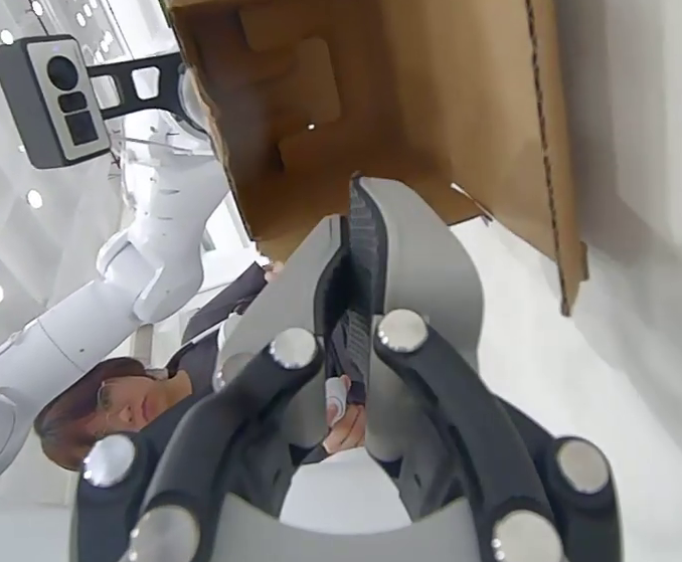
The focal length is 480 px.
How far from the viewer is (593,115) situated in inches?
3.33

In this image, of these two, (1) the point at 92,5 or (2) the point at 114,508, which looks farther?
(1) the point at 92,5

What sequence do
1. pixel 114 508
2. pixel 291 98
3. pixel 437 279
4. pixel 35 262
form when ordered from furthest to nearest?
pixel 35 262, pixel 291 98, pixel 437 279, pixel 114 508

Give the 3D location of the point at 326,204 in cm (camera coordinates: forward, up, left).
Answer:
(17.4, 2.8, 0.7)

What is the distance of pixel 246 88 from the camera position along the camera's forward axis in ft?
0.542

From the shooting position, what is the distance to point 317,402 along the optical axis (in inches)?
3.51

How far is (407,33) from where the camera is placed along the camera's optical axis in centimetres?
14.4

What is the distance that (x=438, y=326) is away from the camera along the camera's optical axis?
0.093 metres

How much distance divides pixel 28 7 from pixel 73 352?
24.748ft

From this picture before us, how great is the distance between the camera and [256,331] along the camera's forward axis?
0.095 meters

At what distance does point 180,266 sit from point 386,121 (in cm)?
43.7

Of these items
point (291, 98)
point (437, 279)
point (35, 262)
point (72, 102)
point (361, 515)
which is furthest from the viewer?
point (35, 262)

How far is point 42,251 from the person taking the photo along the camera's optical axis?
587.1 cm

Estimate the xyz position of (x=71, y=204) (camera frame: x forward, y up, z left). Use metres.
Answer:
(6.517, 1.040, 3.698)

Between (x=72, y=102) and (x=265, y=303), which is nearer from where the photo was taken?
(x=265, y=303)

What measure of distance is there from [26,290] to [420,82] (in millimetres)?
6415

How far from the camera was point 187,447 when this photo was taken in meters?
0.072

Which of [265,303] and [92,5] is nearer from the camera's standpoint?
[265,303]

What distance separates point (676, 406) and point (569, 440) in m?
0.038

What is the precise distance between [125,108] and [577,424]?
30.2cm

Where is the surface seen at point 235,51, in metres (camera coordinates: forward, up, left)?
(0.156, 0.078, 0.037)

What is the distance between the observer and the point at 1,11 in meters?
5.557
